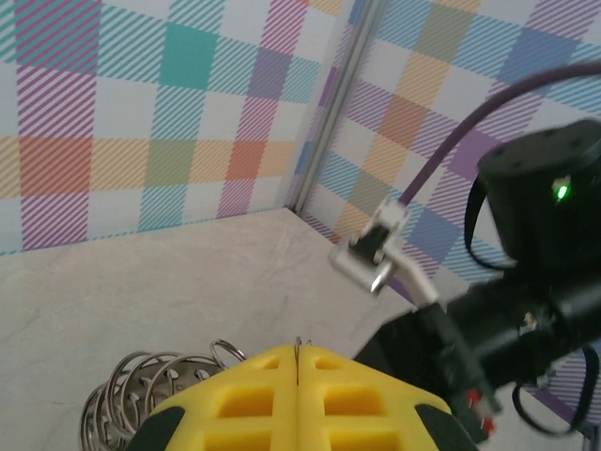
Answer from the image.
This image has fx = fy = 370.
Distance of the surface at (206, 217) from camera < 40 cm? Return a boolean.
False
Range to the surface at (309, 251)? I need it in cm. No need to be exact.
About 78 cm
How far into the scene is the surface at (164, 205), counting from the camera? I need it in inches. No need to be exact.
About 27 in
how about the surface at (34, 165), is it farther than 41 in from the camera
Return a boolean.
False
